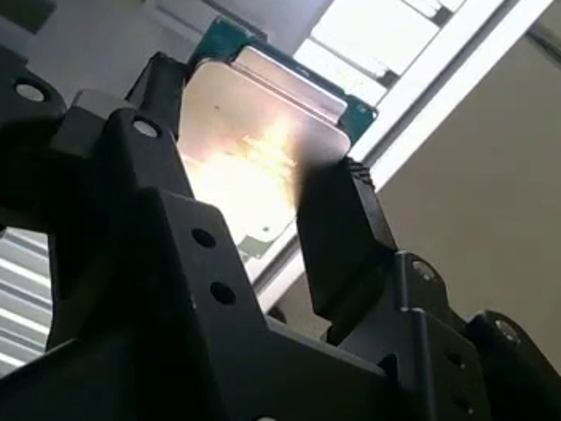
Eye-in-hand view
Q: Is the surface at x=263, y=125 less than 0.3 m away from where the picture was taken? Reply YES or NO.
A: YES
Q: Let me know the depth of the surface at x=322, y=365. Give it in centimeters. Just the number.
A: 8.6
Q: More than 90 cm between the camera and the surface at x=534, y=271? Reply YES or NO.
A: YES
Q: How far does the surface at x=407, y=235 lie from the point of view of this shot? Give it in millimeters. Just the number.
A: 1456
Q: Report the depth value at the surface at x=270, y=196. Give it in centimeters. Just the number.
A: 15.5
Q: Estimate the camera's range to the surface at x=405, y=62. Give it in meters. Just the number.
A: 0.318
